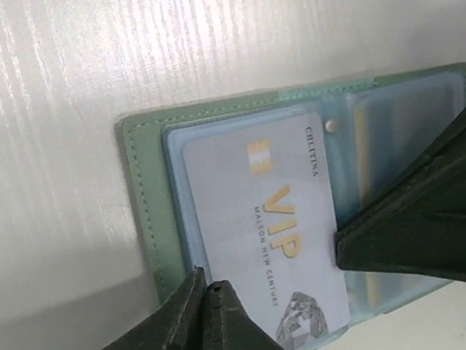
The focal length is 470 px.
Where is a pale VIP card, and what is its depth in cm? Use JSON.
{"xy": [260, 179], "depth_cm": 16.2}
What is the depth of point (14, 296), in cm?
14.0
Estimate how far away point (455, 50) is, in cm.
20.5
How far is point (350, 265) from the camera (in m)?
0.177
